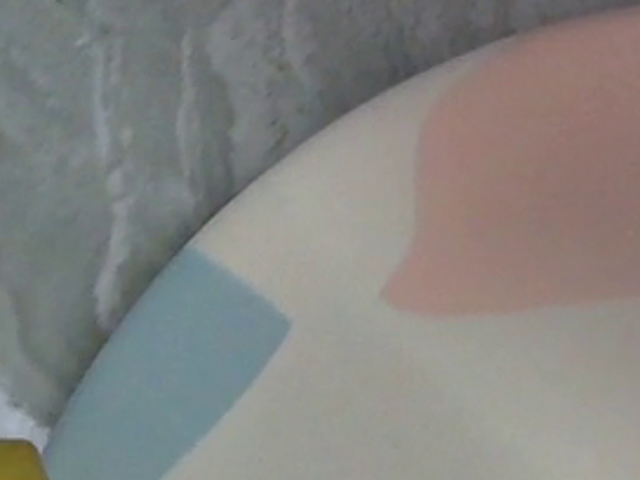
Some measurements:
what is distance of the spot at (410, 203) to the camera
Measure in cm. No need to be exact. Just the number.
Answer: 15
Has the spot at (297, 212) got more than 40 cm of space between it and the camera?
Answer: no
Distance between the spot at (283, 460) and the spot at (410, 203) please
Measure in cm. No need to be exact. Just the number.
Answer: 5
